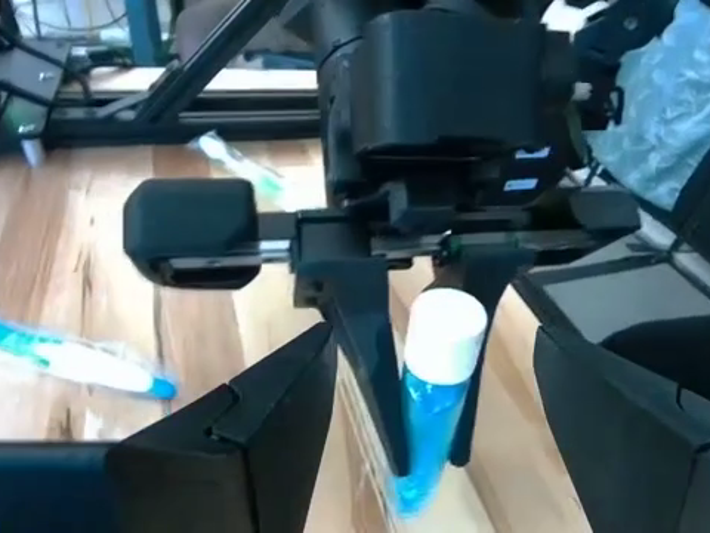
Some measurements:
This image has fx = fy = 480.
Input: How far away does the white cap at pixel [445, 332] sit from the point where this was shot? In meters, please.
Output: 0.134 meters
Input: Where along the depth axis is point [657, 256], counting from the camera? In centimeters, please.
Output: 190.9 centimeters
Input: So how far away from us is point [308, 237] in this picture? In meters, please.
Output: 0.163 meters
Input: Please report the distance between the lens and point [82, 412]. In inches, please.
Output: 9.1 inches
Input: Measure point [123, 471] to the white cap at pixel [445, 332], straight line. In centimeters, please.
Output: 10.6 centimeters
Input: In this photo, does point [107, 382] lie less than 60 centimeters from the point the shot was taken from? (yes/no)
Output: yes
